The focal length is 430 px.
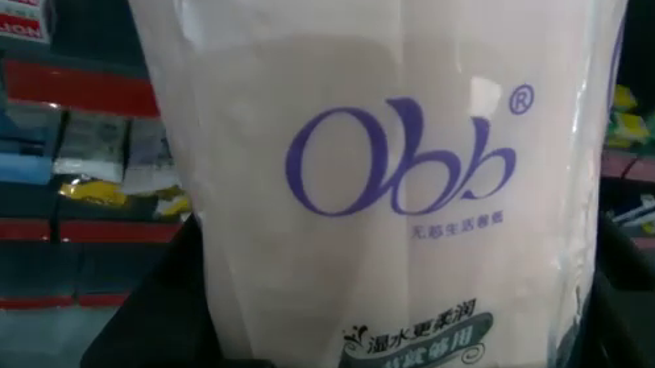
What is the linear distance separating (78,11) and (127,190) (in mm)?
393

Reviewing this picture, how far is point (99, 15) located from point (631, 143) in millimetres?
760

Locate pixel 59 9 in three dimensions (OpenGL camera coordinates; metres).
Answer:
(-0.248, 0.162, -0.415)

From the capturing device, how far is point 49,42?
397mm

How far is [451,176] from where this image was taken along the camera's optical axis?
6.0 cm

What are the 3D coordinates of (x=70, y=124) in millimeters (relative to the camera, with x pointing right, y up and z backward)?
(-434, 101, -760)

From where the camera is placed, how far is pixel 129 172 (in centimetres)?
76.0

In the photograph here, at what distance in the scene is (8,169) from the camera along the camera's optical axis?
0.71 m

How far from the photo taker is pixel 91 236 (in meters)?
0.77

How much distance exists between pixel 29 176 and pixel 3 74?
394 mm

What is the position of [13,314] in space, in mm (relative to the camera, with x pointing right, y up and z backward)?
(-729, -304, -1066)

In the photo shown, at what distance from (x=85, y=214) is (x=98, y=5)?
433 millimetres

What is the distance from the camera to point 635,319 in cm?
7.0

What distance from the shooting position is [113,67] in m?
0.41

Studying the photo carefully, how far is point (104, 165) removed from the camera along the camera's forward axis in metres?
0.75

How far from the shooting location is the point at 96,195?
763 mm
